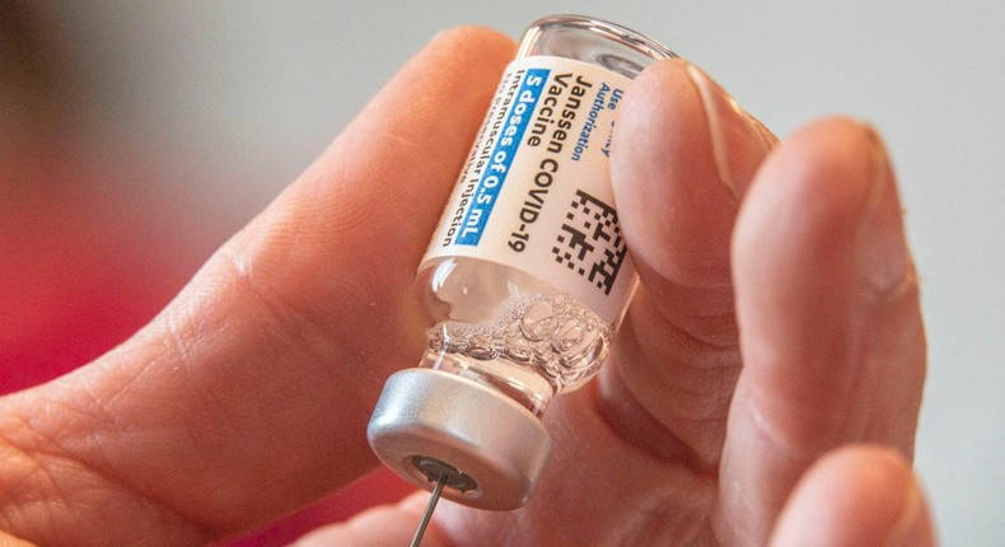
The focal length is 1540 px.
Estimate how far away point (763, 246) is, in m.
0.095
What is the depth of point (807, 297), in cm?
9.5
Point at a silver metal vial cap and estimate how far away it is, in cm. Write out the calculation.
Location: (459, 438)
Endpoints: (377, 402), (540, 473)
Span in the image = √((540 − 377)² + (473 − 402)²) = 178 px
Physical span ≈ 1.3 cm
Distance from the camera = focal length × physical span ÷ span in the image = 1540 × 1.3 ÷ 178 = 11.2 cm
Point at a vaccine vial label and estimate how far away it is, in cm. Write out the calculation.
Location: (545, 183)
Endpoints: (542, 56), (552, 285)
Span in the image = √((552 − 542)² + (285 − 56)²) = 229 px
Physical span ≈ 1.7 cm
Distance from the camera = focal length × physical span ÷ span in the image = 1540 × 1.7 ÷ 229 = 11.4 cm
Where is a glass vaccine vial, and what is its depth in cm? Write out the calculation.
Location: (520, 271)
Endpoints: (452, 496), (593, 19)
Span in the image = √((593 − 452)² + (496 − 19)²) = 497 px
Physical span ≈ 3.8 cm
Distance from the camera = focal length × physical span ÷ span in the image = 1540 × 3.8 ÷ 497 = 11.8 cm
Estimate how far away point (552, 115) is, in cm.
11.8
